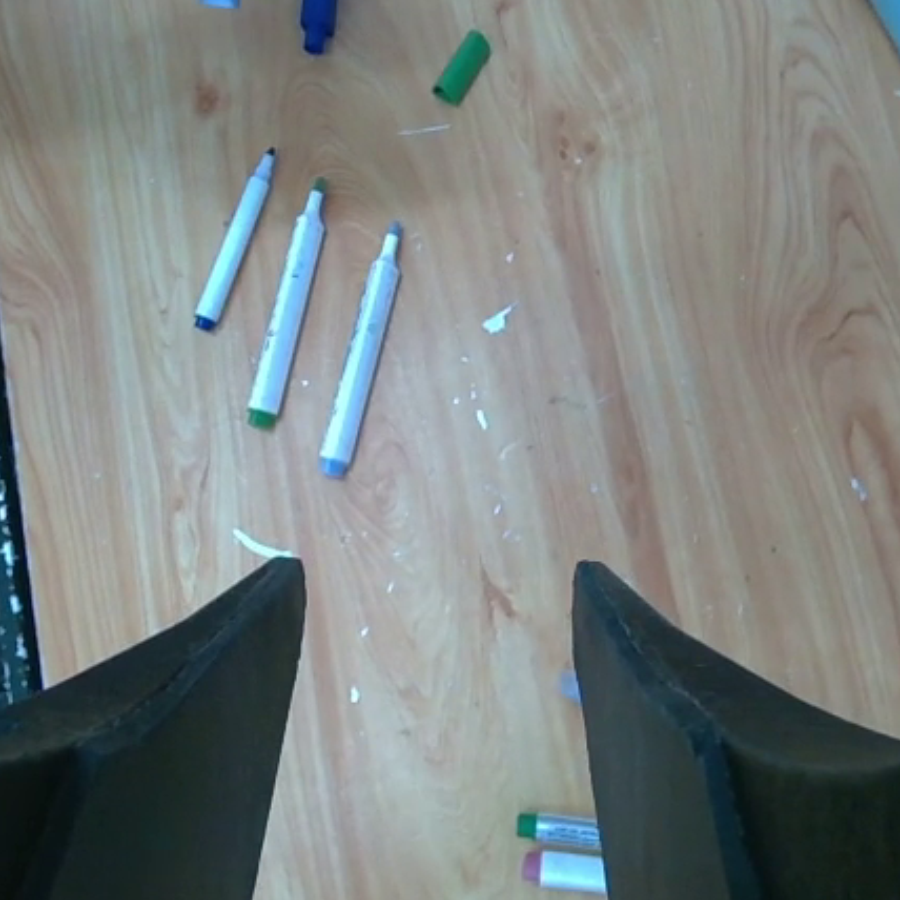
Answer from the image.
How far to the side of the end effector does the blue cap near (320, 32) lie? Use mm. left by 61
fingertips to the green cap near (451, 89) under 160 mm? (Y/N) N
